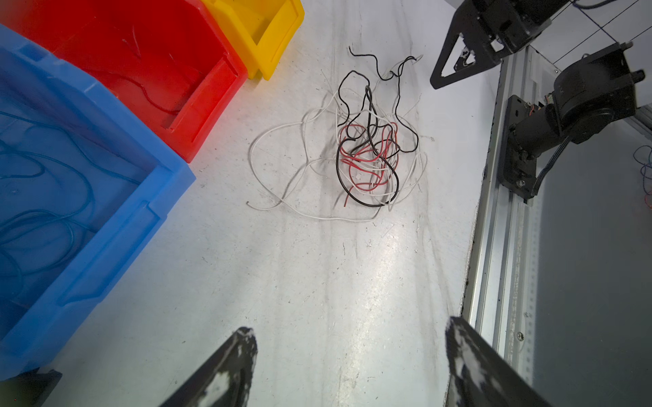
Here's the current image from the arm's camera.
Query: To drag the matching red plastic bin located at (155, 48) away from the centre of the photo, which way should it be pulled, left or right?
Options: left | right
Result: left
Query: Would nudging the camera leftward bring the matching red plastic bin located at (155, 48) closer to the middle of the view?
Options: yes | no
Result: yes
